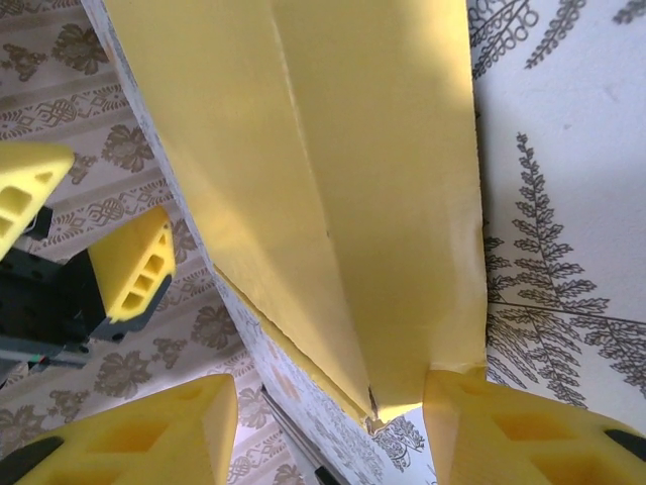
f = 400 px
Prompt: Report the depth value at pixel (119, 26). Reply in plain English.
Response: The depth of pixel (119, 26) is 14.5 centimeters.

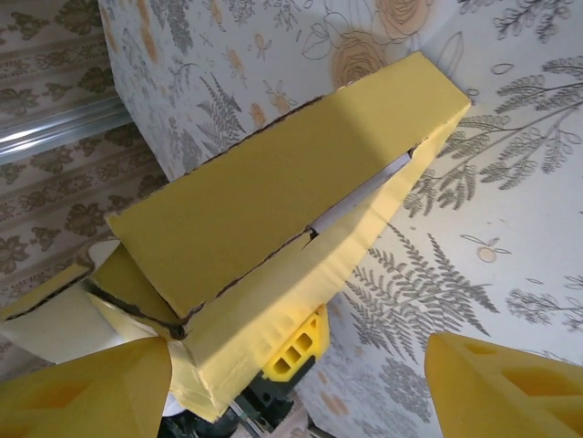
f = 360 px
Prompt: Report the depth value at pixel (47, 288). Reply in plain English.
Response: The depth of pixel (47, 288) is 8.0 centimeters.

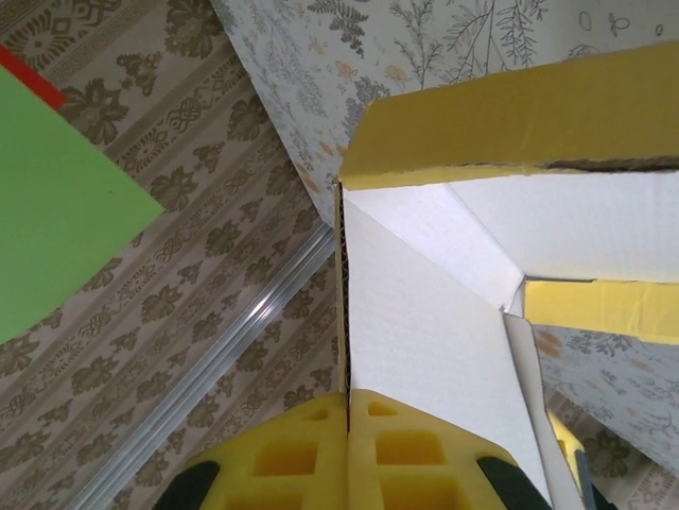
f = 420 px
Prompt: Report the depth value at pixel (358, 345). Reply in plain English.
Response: The depth of pixel (358, 345) is 12.2 centimeters.

